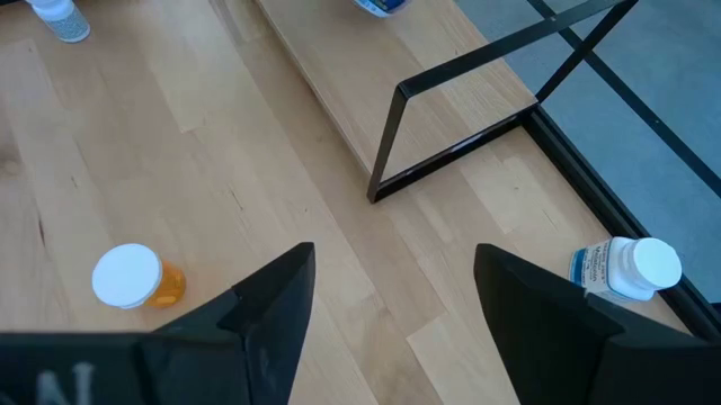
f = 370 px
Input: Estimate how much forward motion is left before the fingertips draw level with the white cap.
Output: To be level with the white cap, the gripper must still advance 12.8 cm.
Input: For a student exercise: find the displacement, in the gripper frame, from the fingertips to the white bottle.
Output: Using the gripper's own axes, the move from the fingertips to the white bottle is 20.3 cm right, 9.8 cm down and 15.5 cm forward.
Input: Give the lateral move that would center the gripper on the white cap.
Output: With respect to the gripper tips, the lateral displacement of the white cap is 17.5 cm left.
